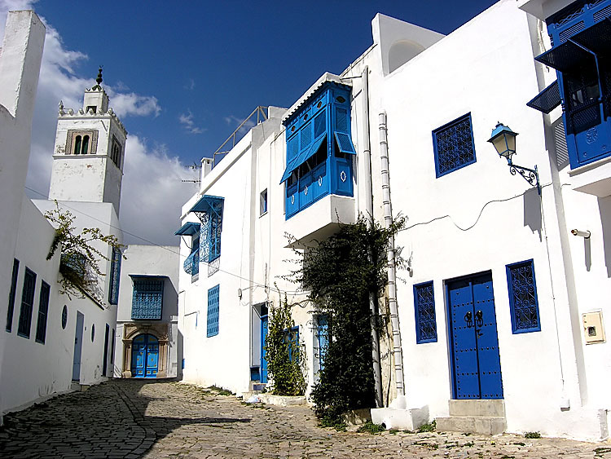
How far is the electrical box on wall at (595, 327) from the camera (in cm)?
678.9
